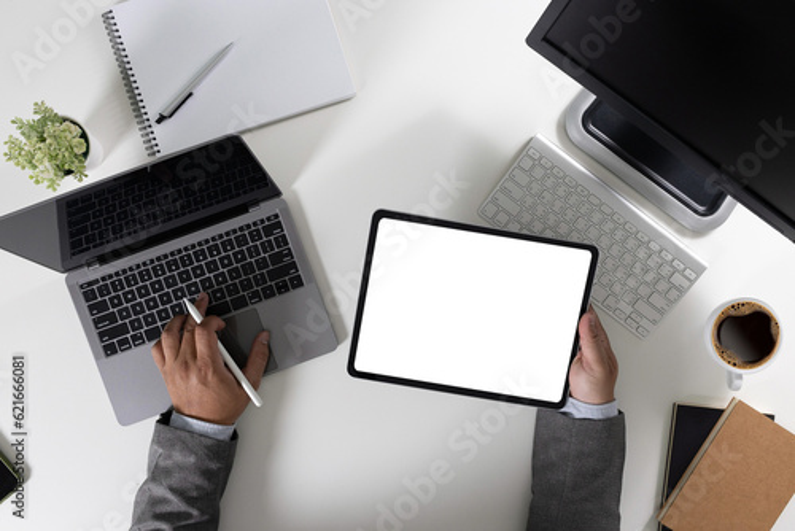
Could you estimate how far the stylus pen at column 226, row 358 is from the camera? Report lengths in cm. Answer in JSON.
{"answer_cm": 107.3}
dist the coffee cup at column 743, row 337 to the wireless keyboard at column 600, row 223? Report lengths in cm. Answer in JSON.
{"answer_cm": 23.2}
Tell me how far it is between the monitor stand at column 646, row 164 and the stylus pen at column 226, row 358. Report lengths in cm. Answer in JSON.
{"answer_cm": 58.5}
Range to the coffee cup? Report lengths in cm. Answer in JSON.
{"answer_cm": 106.2}
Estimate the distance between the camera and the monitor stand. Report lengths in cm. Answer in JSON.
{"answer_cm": 105.1}
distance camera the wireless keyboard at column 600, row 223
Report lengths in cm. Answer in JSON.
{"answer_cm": 106.4}
